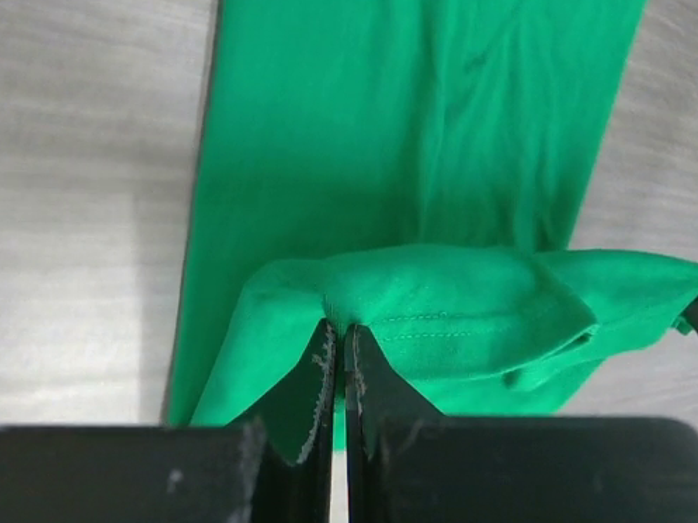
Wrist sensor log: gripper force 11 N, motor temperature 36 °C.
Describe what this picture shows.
A dark two-fingered gripper reaches down to a partly folded piece of green fabric on a pale grey, streaky surface.
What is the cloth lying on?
The cloth is lying on a pale grey surface with a streaky, wood-like look.
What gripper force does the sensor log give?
11 N
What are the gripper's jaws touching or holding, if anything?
The tips of the jaws are at a fold of green fabric and appear to be pinching it.
What's the spatial distance between the green t-shirt at x=468, y=324 and the point at x=392, y=291?
36 millimetres
